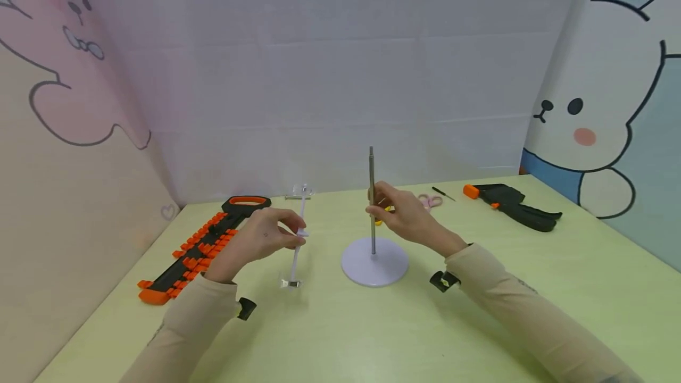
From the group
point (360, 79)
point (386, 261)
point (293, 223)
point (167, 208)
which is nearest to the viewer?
point (293, 223)

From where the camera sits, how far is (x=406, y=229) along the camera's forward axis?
359mm

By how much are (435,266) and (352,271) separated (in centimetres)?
15.1

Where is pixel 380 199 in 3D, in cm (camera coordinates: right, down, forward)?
(6.3, 1.4, 41.3)

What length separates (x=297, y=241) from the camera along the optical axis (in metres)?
0.40

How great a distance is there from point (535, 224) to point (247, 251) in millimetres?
562

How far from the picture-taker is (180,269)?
0.50 m

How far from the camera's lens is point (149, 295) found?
1.459 feet

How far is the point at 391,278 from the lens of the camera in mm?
449

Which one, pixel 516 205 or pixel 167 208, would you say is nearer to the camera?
pixel 516 205

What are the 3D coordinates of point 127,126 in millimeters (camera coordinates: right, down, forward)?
(-493, -165, 584)

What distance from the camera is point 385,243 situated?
505 millimetres

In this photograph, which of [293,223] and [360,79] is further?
[360,79]

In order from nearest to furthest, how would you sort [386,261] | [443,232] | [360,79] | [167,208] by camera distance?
[443,232] < [386,261] < [360,79] < [167,208]

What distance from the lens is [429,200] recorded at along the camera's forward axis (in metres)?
0.64

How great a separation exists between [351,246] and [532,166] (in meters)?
0.57

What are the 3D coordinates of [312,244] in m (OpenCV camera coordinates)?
(-0.062, 0.127, 0.544)

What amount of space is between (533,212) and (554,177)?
0.515 ft

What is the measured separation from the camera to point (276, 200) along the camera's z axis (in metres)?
0.70

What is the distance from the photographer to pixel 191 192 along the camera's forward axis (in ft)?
2.26

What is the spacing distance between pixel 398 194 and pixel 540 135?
547 millimetres

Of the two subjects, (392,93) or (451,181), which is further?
(451,181)

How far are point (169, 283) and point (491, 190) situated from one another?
73.5 centimetres
